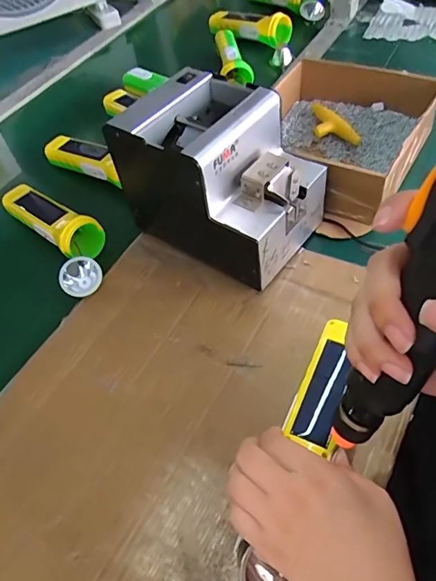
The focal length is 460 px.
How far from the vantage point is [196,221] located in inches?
17.63

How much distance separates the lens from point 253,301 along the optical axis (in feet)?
1.538

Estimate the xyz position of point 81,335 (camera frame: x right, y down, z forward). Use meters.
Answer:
(-0.137, 0.045, 0.459)

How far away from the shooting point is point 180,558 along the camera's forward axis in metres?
0.331

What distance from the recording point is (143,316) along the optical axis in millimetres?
466

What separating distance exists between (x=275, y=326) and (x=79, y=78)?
792 mm

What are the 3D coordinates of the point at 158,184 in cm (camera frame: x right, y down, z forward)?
(-5.8, -10.3, 44.6)

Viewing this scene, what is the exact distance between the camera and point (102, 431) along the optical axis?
15.75 inches

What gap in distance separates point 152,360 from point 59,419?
97mm

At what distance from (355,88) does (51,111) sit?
623 mm

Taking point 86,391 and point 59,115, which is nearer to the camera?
point 86,391

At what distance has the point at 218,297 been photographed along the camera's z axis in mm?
480

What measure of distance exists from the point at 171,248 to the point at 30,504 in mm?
283

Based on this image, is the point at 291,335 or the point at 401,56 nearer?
the point at 291,335

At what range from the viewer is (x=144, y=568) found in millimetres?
330

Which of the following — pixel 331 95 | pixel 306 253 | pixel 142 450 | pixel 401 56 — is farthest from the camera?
pixel 401 56

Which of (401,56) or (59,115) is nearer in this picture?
(401,56)

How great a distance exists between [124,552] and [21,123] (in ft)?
2.795

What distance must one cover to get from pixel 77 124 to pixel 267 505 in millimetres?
915

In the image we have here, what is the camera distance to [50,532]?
35.1 centimetres

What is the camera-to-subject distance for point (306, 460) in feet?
0.976

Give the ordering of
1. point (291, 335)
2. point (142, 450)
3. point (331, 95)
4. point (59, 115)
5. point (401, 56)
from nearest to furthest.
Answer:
point (142, 450) < point (291, 335) < point (331, 95) < point (401, 56) < point (59, 115)

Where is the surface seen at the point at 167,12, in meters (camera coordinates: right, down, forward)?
(-0.119, -0.654, 1.075)
